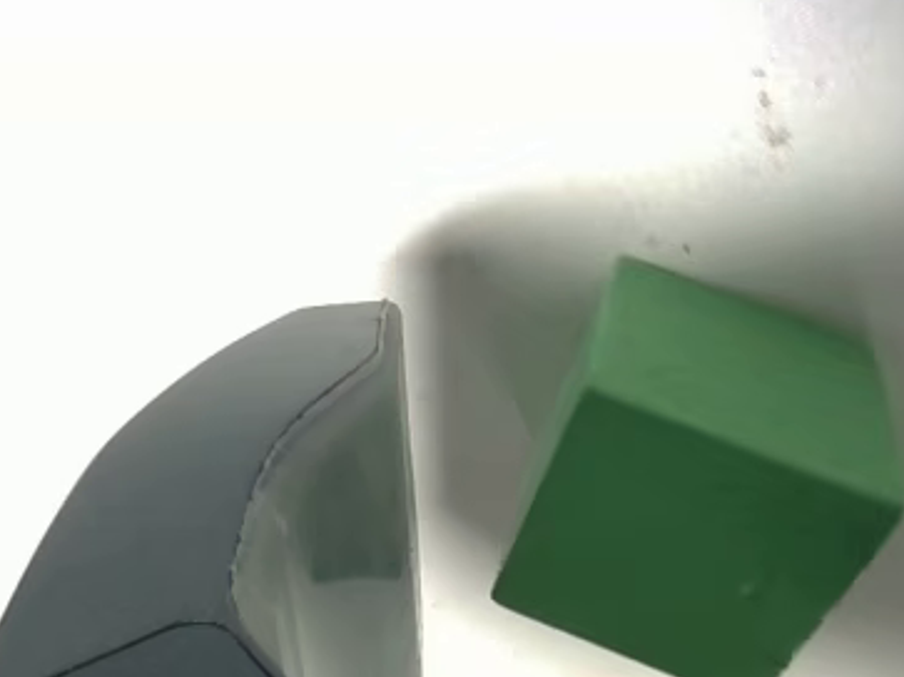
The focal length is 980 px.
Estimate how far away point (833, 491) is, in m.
0.113
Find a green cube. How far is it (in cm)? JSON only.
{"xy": [710, 479], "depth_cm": 11.7}
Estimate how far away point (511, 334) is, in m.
0.160
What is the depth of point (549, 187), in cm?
14.5
